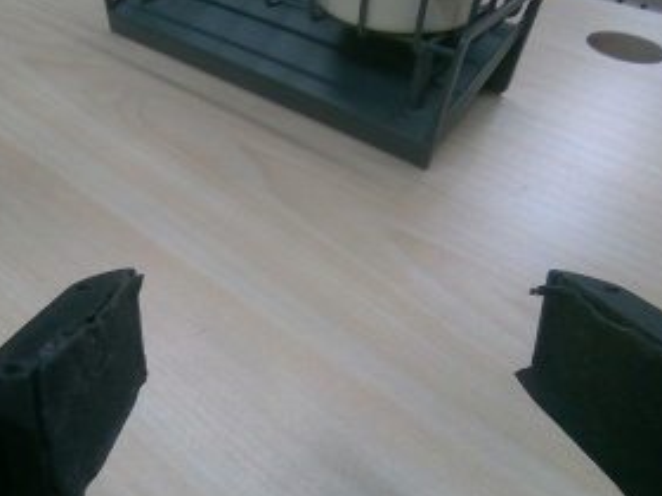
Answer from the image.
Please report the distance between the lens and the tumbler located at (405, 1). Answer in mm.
Close to 217 millimetres.
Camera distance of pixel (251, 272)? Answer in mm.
Close to 188 millimetres.
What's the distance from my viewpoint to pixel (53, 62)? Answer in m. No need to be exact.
It's roughly 0.29 metres from the lens.
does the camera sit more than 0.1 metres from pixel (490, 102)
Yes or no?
yes
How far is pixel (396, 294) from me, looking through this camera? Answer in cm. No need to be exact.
About 19 centimetres from the camera.
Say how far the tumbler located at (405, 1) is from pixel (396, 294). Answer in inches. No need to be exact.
My estimate is 5 inches.
